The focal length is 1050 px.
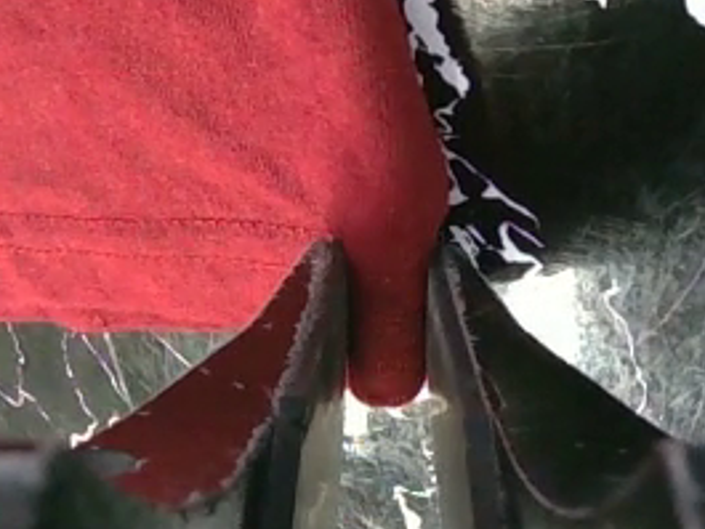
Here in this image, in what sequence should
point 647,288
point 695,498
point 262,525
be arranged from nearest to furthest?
point 695,498 → point 262,525 → point 647,288

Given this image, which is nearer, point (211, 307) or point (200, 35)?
point (200, 35)

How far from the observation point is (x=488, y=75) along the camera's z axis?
12.7 centimetres

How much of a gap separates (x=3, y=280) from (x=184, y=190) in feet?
0.19

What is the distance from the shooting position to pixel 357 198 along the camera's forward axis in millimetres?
139

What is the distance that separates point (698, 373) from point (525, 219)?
3.2 cm

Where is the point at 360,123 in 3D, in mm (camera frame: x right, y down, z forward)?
(1, -18, 130)

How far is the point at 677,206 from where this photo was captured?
0.413 feet

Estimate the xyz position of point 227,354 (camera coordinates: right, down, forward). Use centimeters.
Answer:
(-1.2, 0.9, 10.5)

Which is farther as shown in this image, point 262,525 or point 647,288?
point 647,288

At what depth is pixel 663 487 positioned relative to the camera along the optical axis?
0.113 feet

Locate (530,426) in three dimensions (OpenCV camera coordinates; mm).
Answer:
(14, 13, 84)

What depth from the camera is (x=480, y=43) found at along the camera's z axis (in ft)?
0.41

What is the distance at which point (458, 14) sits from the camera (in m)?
0.12

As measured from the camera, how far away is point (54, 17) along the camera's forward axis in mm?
151

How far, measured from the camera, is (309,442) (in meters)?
0.09

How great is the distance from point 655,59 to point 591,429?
50 mm

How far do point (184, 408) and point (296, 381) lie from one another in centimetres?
1.1

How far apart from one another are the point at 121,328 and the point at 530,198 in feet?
0.30

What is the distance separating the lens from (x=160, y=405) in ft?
0.30

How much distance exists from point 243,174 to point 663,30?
0.07 meters

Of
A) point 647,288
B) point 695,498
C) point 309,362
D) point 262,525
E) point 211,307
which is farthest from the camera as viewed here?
point 211,307
